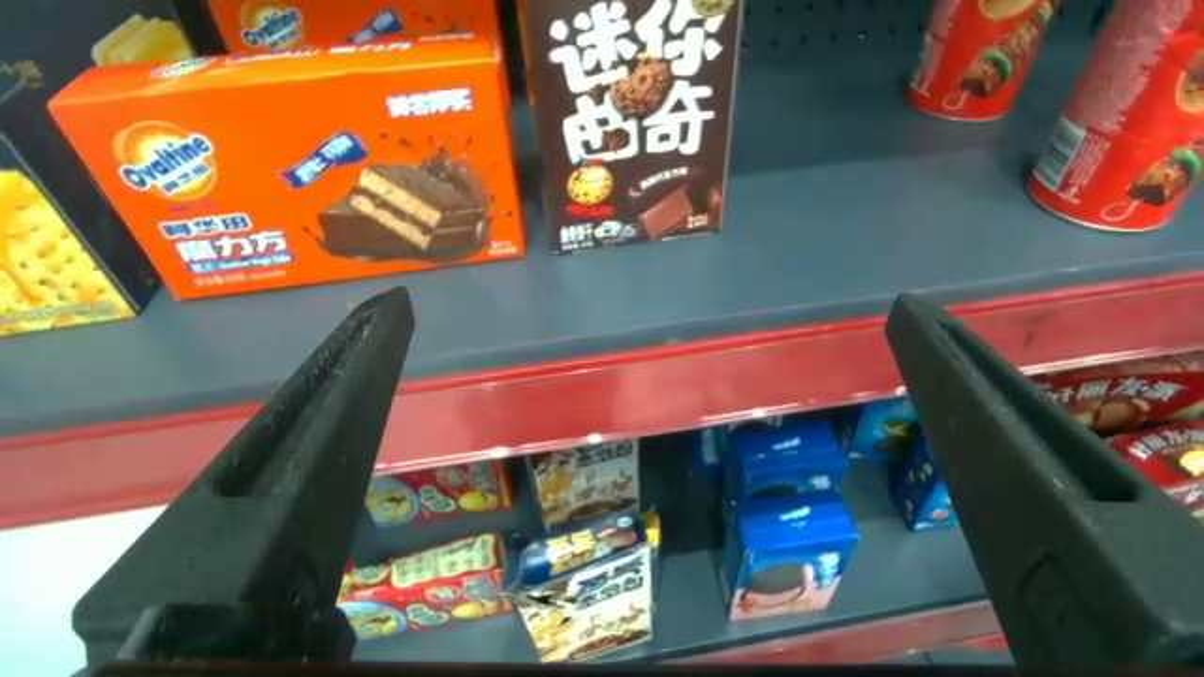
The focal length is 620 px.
- How long would a straight line from the can at column 984, row 34 to the orange box at column 303, row 166 be?
- 0.414 m
- Determine whether the orange box at column 303, row 166 is narrower than 0.2 m.
- Yes
- In the real world, how long is the orange box at column 303, row 166?
- 0.185 m
- What distance is the orange box at column 303, row 166 from the camera at?
- 0.280 m
